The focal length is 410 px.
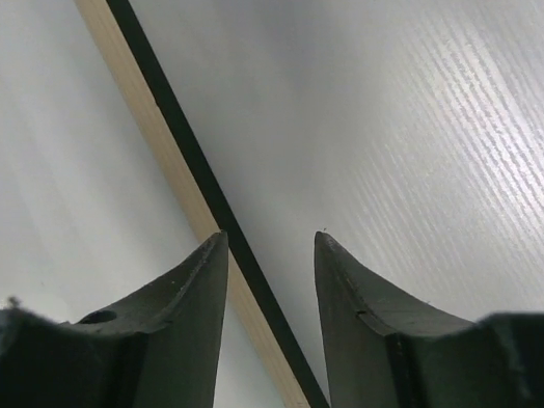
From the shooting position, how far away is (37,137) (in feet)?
0.785

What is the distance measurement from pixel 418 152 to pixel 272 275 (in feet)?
0.336

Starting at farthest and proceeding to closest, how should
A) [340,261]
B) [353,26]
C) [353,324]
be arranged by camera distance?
1. [353,26]
2. [340,261]
3. [353,324]

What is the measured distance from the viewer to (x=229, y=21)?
18.7 cm

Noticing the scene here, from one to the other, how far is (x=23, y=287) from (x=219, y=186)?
0.176 meters

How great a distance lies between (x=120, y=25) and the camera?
190 mm

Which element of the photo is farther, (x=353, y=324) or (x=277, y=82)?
(x=277, y=82)

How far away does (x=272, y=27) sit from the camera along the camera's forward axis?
0.600ft

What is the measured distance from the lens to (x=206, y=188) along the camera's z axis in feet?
0.685

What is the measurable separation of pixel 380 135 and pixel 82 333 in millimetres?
168

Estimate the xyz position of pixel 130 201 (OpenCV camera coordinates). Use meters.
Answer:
(-0.083, -0.001, 0.238)

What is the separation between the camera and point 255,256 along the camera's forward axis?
0.227 metres

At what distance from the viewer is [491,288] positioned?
198mm

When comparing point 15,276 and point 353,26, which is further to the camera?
point 15,276

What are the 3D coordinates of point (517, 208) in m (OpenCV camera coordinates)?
(0.111, 0.002, 0.182)

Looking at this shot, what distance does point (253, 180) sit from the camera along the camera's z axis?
21.2cm

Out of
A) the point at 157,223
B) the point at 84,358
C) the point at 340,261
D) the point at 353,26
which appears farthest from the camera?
the point at 157,223

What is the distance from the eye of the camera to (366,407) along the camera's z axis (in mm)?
72

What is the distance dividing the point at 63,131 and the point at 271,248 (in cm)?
13.8

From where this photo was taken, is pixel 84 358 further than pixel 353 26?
No

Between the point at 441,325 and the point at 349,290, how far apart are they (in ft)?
0.085

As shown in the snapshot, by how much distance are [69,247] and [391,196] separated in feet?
0.667

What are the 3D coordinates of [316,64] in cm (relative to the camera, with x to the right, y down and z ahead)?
(2.0, -6.3, 18.4)
